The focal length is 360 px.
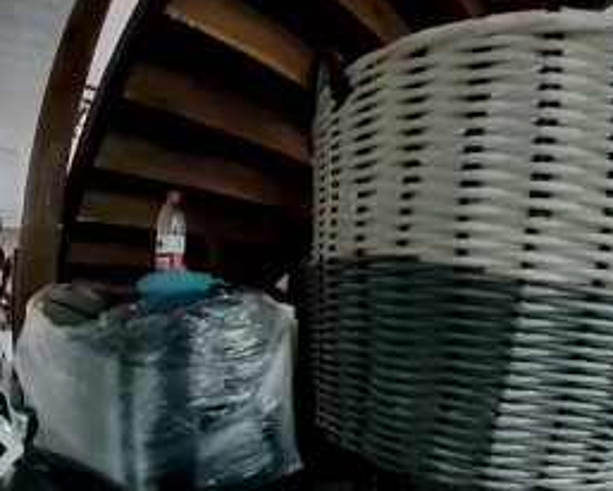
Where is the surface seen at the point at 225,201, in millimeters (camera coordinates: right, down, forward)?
(-368, -202, 1669)

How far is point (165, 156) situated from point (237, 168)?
32.1 cm

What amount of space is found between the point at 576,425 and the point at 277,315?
0.759 meters

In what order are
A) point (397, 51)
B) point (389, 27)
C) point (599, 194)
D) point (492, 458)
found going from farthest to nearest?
point (389, 27) → point (397, 51) → point (492, 458) → point (599, 194)

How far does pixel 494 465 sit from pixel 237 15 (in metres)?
1.252

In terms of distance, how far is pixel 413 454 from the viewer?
20.9cm

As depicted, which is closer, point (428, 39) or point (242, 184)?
point (428, 39)

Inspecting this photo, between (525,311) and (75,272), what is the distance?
1787mm

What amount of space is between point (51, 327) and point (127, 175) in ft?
2.570

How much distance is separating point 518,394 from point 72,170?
1.517 meters

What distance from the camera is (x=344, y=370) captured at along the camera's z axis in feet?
0.875

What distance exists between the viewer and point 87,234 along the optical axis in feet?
4.962

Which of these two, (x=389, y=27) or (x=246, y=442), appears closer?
(x=246, y=442)

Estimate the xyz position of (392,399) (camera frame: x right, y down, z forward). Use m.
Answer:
(0.056, 0.104, 0.224)

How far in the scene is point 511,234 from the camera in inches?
6.73

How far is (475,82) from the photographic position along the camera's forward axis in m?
0.177

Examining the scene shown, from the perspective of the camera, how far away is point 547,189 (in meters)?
0.159

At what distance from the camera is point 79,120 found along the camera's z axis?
139.6 centimetres

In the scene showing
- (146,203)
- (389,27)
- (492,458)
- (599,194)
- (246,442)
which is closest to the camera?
(599,194)

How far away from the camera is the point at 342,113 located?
26.0 cm

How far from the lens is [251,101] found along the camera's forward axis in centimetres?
137.7

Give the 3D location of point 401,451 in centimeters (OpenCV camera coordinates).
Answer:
(6.2, 14.2, 21.5)

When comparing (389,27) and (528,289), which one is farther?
(389,27)
